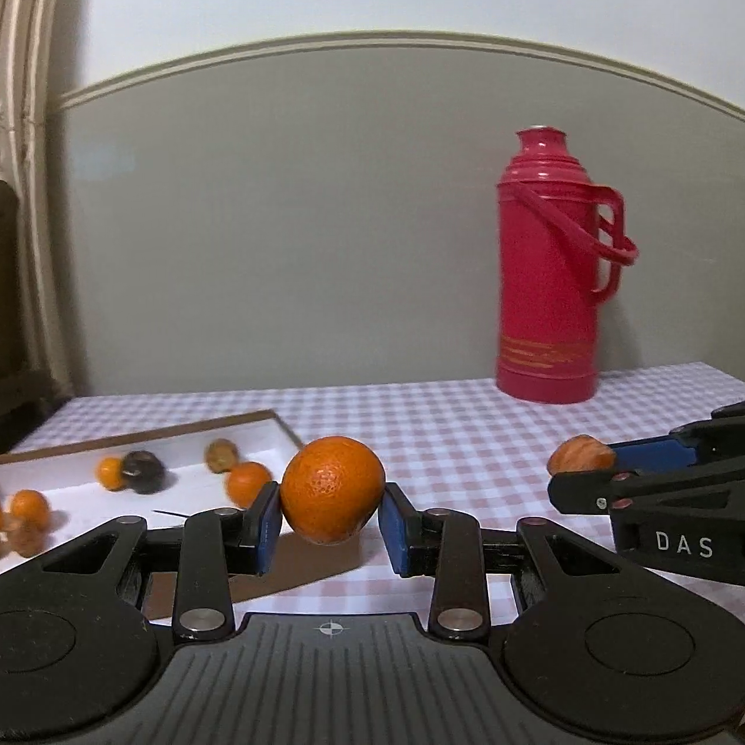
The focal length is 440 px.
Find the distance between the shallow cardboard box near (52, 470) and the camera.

36.4 centimetres

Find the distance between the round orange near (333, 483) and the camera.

13.3 centimetres

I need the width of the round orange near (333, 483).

3.1 centimetres

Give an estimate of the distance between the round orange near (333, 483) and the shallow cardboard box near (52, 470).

36.3 centimetres

